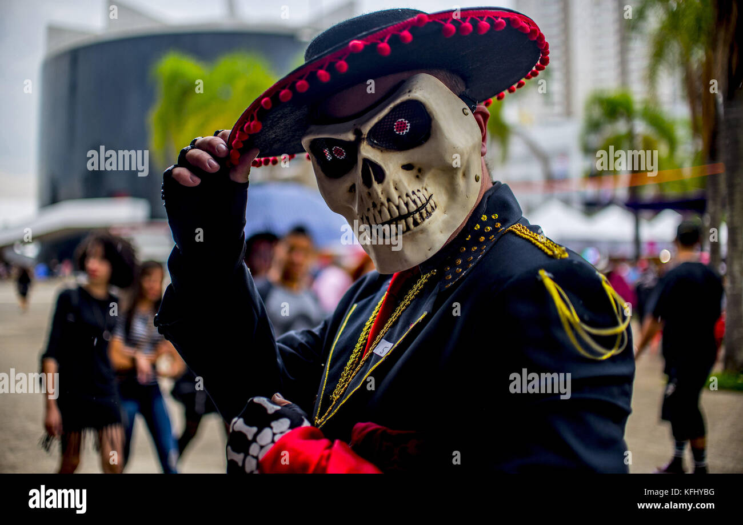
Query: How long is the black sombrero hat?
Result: 15.1in
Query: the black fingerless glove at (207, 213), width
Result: 4.0in
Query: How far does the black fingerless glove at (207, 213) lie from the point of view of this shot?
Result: 44.4in
